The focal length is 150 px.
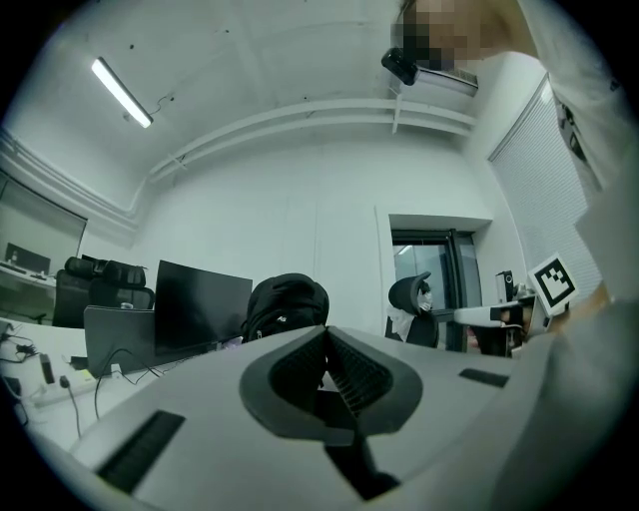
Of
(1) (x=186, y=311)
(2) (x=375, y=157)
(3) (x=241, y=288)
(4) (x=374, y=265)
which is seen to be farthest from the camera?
(2) (x=375, y=157)

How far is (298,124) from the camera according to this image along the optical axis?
1270mm

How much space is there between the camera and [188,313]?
47.2 cm

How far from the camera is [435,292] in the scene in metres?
1.20

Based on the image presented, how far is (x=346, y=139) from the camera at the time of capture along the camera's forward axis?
1508 mm

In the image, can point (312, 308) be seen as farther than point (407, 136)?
No

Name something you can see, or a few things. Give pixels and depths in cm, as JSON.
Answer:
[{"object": "backpack", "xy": [287, 305], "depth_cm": 48.7}]

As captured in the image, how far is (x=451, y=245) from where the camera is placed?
123.1cm

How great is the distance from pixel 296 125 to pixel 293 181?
24.89 inches

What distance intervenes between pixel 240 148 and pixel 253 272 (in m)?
1.90

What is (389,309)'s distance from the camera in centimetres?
70.3

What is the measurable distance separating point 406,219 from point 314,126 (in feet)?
5.62

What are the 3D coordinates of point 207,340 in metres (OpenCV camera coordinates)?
(-0.527, 0.401, 0.543)

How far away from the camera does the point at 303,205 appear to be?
1306 mm

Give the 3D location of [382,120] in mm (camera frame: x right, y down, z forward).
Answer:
(622, -1354, 1154)

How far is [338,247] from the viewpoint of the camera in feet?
3.77

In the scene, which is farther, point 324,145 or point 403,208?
point 324,145

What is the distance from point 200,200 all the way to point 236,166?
0.65 m
